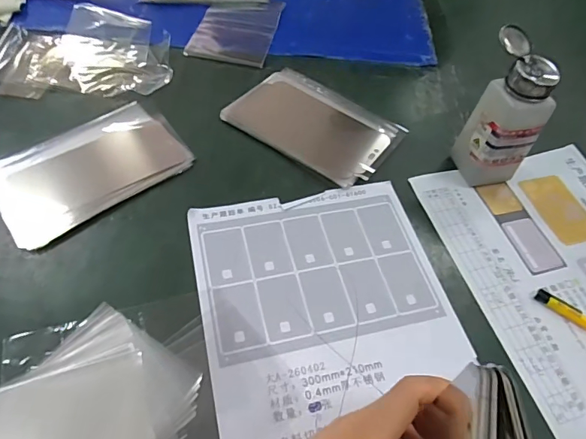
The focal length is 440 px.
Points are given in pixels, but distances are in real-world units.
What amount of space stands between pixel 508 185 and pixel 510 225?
56 millimetres

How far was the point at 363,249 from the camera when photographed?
41.0 cm

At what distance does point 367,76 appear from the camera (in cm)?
56.2

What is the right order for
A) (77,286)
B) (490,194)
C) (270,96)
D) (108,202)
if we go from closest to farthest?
(77,286) < (108,202) < (490,194) < (270,96)

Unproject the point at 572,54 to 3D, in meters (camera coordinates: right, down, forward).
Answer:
(0.406, -0.240, 0.642)

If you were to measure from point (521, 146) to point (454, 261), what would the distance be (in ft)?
0.432

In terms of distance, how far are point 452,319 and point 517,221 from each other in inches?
5.45

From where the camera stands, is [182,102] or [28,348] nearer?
[28,348]

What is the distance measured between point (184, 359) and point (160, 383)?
2.4 cm

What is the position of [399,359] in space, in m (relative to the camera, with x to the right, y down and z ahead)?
(0.085, 0.112, 0.354)

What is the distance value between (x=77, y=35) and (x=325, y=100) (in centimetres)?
32.8

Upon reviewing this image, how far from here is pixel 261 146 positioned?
0.472 meters

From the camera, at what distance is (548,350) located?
36.7 cm

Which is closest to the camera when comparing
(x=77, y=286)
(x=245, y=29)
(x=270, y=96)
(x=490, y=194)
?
(x=77, y=286)

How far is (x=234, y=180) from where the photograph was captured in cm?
44.3

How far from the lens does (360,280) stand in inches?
15.38

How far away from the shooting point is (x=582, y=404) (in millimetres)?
341

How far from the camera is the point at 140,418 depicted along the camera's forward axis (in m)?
0.310

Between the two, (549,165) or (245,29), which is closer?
(549,165)

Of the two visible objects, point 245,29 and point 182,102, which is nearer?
point 182,102

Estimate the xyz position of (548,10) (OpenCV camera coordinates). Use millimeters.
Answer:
(403, -330, 697)

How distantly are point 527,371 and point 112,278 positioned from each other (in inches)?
13.80

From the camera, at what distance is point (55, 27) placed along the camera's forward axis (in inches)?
22.23
